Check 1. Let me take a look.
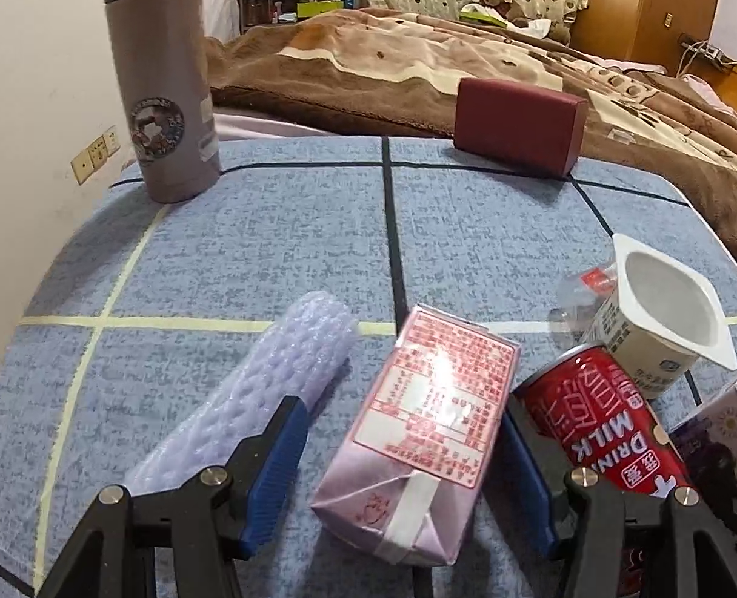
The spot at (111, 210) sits 9.5 inches from the camera.
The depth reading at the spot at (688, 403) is 5.4 inches.
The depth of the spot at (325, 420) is 5.5 inches.
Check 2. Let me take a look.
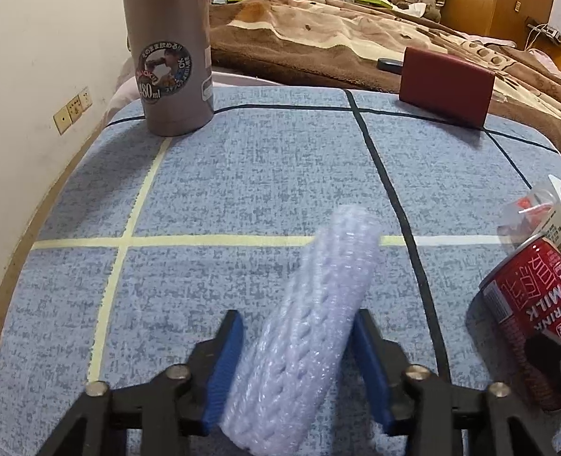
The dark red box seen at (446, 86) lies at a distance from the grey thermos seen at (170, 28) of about 10.0 inches.
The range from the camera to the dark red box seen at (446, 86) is 9.1 inches.
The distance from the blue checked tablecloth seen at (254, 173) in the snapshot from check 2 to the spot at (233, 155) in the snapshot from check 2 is 1.1 inches.
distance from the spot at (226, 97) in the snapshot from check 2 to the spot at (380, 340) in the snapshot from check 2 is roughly 10.3 inches
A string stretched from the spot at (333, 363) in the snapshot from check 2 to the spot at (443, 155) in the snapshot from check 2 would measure 8.0 inches.
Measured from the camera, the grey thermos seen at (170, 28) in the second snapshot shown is 6.1 inches away.
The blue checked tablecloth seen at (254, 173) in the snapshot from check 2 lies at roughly 7.4 inches from the camera.
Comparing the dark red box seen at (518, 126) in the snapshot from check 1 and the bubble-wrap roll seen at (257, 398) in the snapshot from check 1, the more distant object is the dark red box.
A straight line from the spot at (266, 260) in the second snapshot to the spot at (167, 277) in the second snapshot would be 2.0 inches long.
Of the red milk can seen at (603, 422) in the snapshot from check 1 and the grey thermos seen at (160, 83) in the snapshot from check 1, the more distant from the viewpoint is the grey thermos.
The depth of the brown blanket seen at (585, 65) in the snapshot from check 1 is 36.8 inches.
